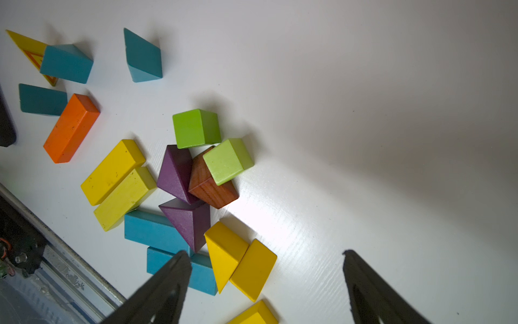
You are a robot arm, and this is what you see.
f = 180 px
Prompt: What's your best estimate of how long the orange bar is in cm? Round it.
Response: about 9 cm

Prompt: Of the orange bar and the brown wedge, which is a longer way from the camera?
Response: the orange bar

